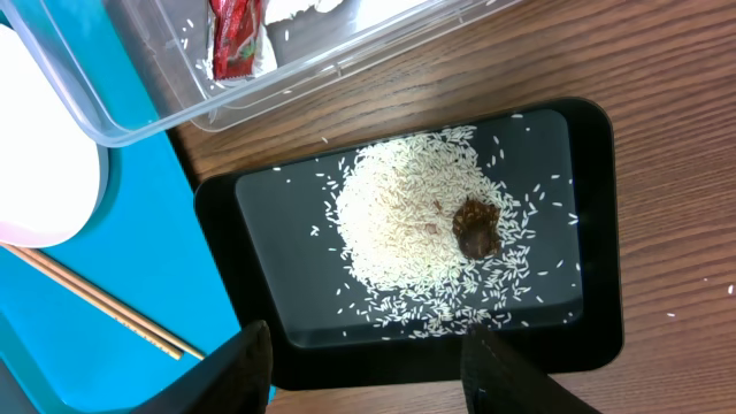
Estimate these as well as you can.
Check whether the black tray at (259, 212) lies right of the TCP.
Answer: nope
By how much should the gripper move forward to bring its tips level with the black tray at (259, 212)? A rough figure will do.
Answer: It's 20 cm.
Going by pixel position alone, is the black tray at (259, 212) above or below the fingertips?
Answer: The black tray at (259, 212) appears above the fingertips in the shot.
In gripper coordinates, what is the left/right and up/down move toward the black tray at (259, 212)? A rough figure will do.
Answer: You'd move 9 cm left and 6 cm down.
